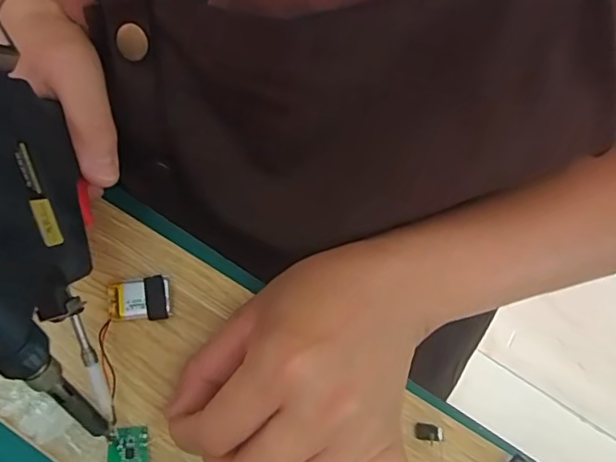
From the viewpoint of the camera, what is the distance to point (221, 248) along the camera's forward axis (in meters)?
0.287

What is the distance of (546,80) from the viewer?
205mm

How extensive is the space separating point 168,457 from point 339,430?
9.0 centimetres

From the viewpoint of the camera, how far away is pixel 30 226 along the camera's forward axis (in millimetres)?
171

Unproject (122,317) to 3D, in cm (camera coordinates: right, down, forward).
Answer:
(-9.3, 4.3, 24.4)

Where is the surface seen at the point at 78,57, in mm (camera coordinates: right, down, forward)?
(-105, -78, 229)

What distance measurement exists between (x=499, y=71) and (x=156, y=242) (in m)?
0.173

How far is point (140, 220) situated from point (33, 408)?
4.30 inches

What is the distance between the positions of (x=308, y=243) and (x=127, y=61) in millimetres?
127

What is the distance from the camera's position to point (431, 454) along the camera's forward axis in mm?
237

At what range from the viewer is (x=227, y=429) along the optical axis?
0.188 metres

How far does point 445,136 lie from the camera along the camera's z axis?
0.225 meters

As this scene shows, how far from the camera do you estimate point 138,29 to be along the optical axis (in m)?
0.244

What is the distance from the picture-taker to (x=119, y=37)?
0.247 m

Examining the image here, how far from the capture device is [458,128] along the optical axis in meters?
0.223

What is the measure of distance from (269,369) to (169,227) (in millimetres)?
121

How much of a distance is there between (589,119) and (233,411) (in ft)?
0.572

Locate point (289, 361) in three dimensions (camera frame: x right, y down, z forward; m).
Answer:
(-0.008, 0.048, 0.187)
